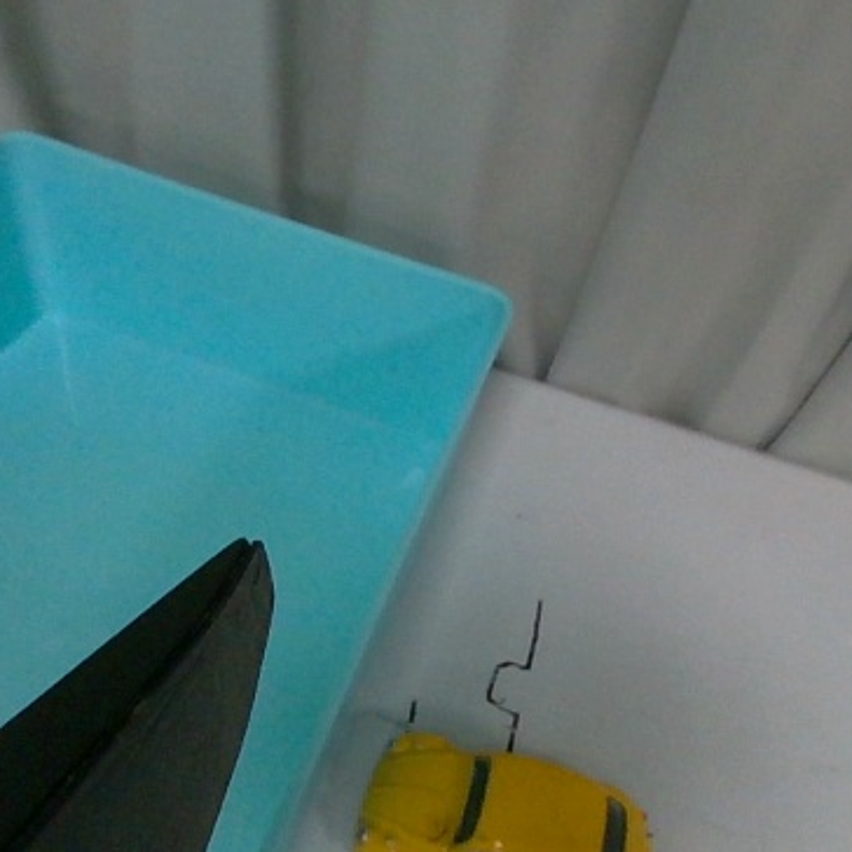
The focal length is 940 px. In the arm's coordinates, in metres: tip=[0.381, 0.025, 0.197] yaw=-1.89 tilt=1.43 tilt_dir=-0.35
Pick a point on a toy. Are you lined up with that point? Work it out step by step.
Toy: pixel (509, 832)
Spot straight below the gripper: below the image
Gap right in the image ≈ 0.038 m
Gap up in the image ≈ 0.077 m
Image right, in the arm's axes = (cos(yaw), sin(yaw)) = (cos(-1.89), sin(-1.89)) = (-0.314, -0.949)
Image up, in the arm's axes = (-sin(yaw), cos(yaw)) = (0.949, -0.314)
Move = gap right * image right + gap up * image up = 0.038 * (-0.314, -0.949) + 0.077 * (0.949, -0.314) = (0.061, -0.060) m
New position = tip + move = (0.381, 0.025) + (0.061, -0.060) = (0.442, -0.035) m
Distance to move = sqrt(0.061^2 + (-0.060)^2) = 0.086 m
Lined up (within 0.02 m)? 0.086 >= 0.02, so no
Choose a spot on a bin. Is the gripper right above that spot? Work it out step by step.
Bin: pixel (272, 232)
Spot straight below the gripper: below the image
Gap right in the image ≈ -0.093 m
Gap up in the image ≈ 0.279 m
Image right, in the arm's axes = (cos(yaw), sin(yaw)) = (cos(-1.89), sin(-1.89)) = (-0.314, -0.949)
Image up, in the arm's axes = (-sin(yaw), cos(yaw)) = (0.949, -0.314)
Move = gap right * image right + gap up * image up = -0.093 * (-0.314, -0.949) + 0.279 * (0.949, -0.314) = (0.294, 0.001) m
New position = tip + move = (0.381, 0.025) + (0.294, 0.001) = (0.675, 0.026) m
Distance to move = sqrt(0.294^2 + 0.001^2) = 0.294 m
Lined up (within 0.02 m)? 0.294 >= 0.02, so no
